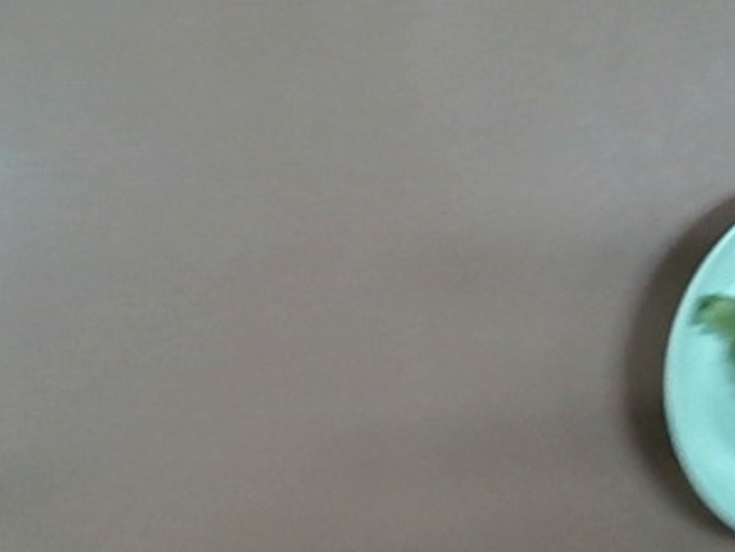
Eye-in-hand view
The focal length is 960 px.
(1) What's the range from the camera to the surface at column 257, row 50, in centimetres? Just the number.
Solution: 45.6
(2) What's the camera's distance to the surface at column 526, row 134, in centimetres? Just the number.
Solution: 47.1
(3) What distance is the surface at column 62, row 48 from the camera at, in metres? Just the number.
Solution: 0.448
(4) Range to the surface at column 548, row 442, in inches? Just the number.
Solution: 19.0
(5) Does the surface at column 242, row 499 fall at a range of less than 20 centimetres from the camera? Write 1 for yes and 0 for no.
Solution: 0
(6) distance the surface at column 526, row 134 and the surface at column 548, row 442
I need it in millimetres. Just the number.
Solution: 155
